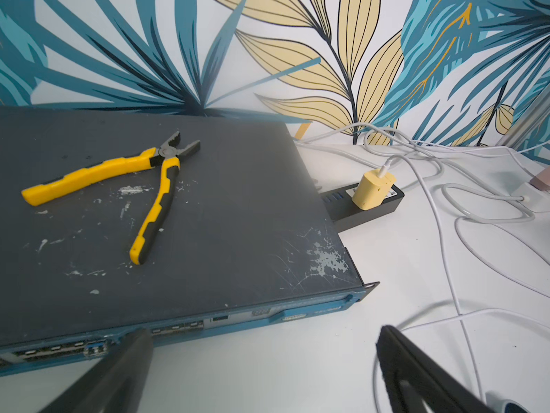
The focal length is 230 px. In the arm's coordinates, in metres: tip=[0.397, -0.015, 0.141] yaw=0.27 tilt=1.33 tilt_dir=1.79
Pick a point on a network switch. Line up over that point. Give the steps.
Network switch: at (182, 212)
Going straight down, the gripper lands at: (234, 408)
Gap right in the image ≈ -0.071 m
Gap up in the image ≈ 0.138 m
Image right, in the arm's axes = (cos(yaw), sin(yaw)) = (cos(0.27), sin(0.27)) = (0.964, 0.267)
Image up, in the arm's axes = (-sin(yaw), cos(yaw)) = (-0.267, 0.964)
Move = gap right · image right + gap up · image up = -0.071 · (0.964, 0.267) + 0.138 · (-0.267, 0.964) = (-0.105, 0.114) m
Target = tip + move = (0.397, -0.015) + (-0.105, 0.114) = (0.292, 0.099) m
Length of the move = √((-0.105)² + 0.114²) = 0.155 m
Already lined up (within 0.02 m)? 0.155 ≥ 0.02, so no
